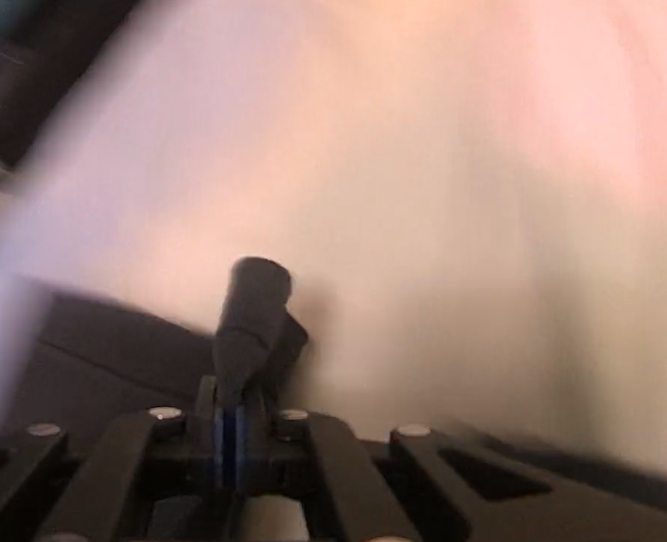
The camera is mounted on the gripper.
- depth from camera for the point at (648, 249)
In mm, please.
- The depth is 155 mm.
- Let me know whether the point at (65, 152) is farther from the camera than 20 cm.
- Yes
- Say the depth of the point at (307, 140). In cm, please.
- It's roughly 24.0 cm from the lens.
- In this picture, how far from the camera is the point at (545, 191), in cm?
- The camera is 17.9 cm from the point at (545, 191).
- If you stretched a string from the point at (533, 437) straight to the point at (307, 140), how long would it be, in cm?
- approx 15.6 cm
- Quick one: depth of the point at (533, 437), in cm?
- The depth is 14.5 cm.
